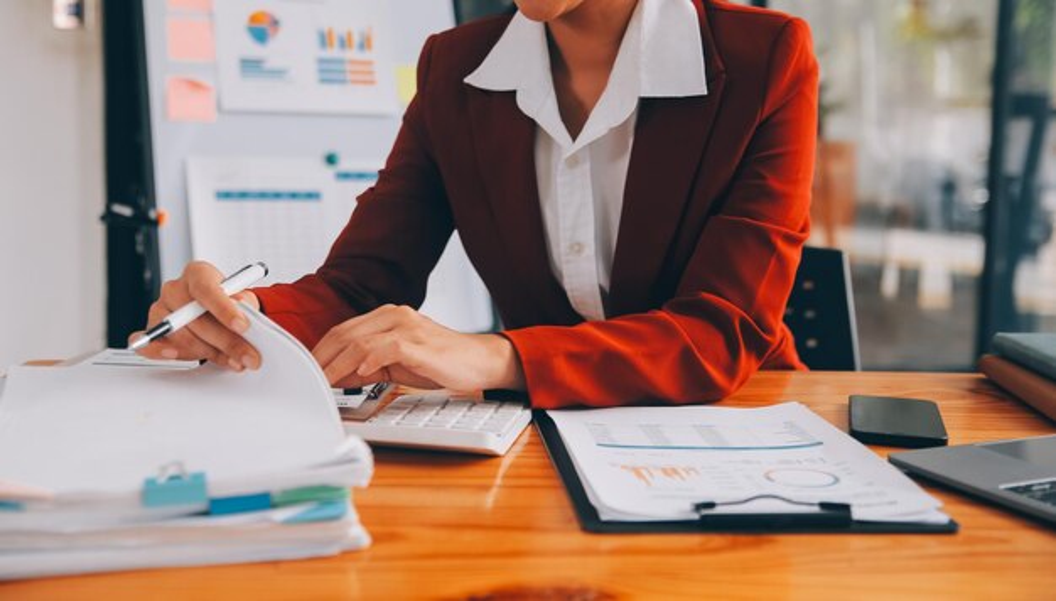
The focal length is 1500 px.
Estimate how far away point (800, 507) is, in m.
0.93
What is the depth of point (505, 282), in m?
1.53
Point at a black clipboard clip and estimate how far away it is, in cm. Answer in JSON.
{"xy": [775, 519], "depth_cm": 91.6}
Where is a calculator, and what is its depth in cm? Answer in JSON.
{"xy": [432, 419], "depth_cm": 107.7}
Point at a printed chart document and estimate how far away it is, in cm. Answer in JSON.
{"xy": [732, 463], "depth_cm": 100.3}
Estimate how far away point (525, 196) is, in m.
1.46
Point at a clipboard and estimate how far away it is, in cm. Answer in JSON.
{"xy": [714, 520], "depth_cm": 91.3}
